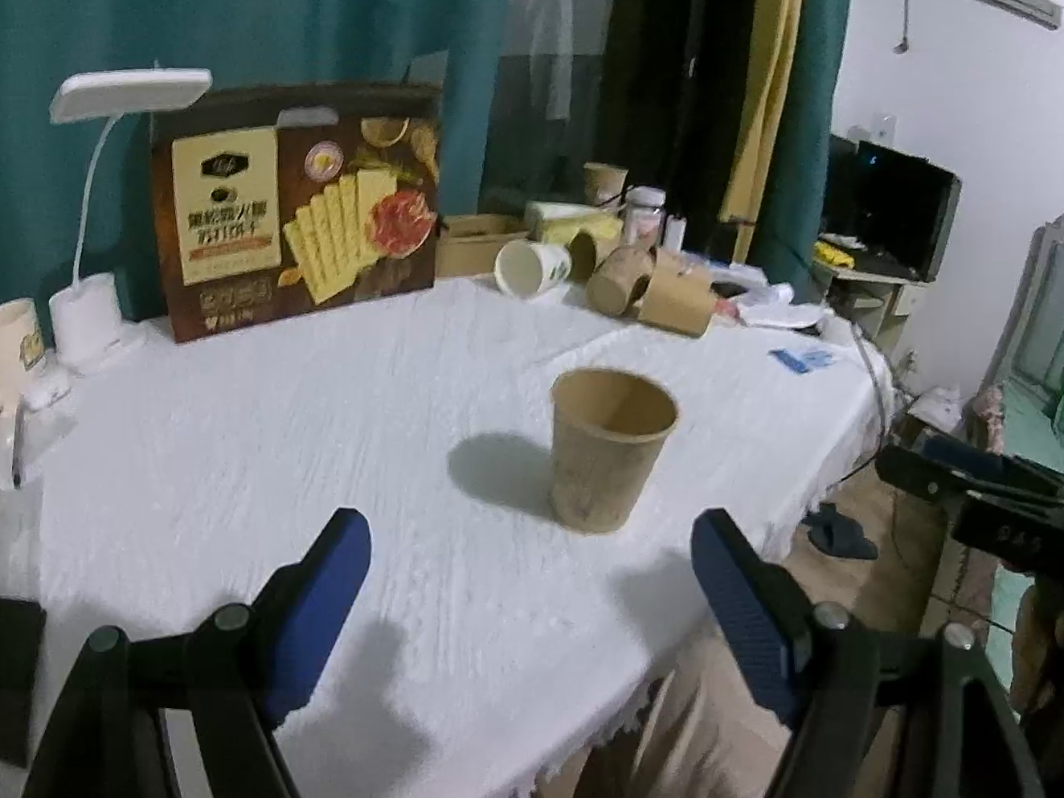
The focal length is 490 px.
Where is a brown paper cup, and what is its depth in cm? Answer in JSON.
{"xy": [609, 450], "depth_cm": 25.7}
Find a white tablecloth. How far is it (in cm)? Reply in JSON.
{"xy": [310, 446], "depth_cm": 34.4}
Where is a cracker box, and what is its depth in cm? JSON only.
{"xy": [298, 237], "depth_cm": 48.8}
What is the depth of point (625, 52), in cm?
121.9
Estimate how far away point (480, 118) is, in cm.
64.5
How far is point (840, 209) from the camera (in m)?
1.584
